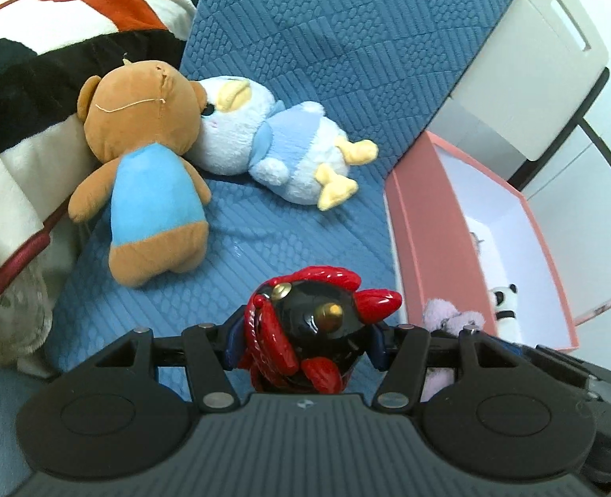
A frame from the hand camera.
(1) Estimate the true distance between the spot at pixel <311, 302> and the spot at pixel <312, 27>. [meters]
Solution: 0.336 m.
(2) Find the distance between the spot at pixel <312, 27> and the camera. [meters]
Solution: 0.286 m.
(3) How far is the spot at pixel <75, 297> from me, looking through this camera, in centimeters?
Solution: 20.7 cm.
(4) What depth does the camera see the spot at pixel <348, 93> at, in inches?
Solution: 14.1 in.
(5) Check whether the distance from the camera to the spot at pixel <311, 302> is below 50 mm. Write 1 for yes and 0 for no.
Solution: 0
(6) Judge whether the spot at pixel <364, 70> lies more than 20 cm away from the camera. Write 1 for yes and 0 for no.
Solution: 1
